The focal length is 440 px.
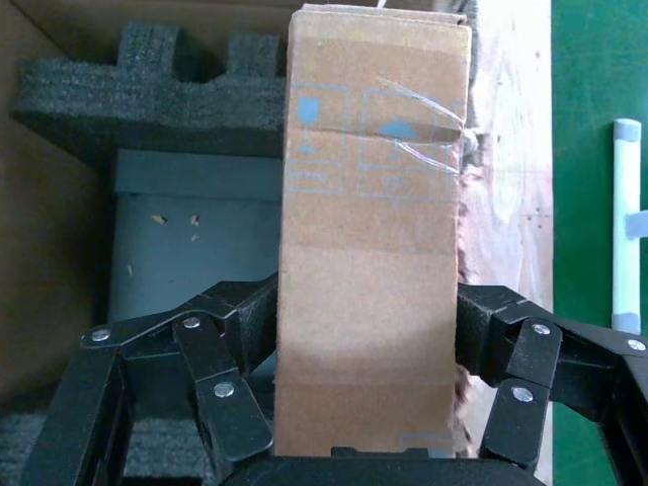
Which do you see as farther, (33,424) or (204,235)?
(204,235)

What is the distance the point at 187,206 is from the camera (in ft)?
1.523

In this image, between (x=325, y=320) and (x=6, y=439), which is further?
(x=6, y=439)

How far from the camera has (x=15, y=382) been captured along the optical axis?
1.152 feet

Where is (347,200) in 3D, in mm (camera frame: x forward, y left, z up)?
(125, -7, 12)

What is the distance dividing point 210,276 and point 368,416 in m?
0.363

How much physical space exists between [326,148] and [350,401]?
7.3 centimetres

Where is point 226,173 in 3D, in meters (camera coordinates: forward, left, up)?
(0.443, 0.097, 0.069)

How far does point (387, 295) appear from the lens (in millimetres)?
126

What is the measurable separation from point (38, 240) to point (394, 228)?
358mm

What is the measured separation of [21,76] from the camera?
1.102 feet

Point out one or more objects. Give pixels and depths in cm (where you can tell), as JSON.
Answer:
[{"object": "foam", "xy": [154, 91]}, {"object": "box", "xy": [372, 253], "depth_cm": 12.5}]

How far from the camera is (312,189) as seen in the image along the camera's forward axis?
0.408ft

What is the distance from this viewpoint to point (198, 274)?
0.464 meters

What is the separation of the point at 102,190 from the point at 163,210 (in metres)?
0.067

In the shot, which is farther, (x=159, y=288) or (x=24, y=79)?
(x=159, y=288)

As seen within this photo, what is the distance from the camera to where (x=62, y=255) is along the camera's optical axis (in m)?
0.403

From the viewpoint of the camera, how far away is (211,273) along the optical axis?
46.5 cm
